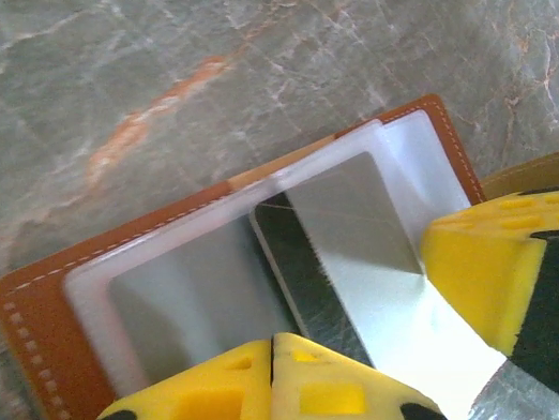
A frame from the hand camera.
- What depth does the camera see point (147, 283) at? Use mm.
- 91 millimetres
- Which of these two is further from the camera: point (242, 57), point (199, 355)?
- point (242, 57)
- From where this photo was taken, how far away is point (247, 65)? Use mm.
- 127 millimetres
- Distance of point (193, 364) from the lens? Use mm.
- 94 millimetres
- What's farther from the viewpoint: point (170, 278) or point (313, 184)?
- point (313, 184)
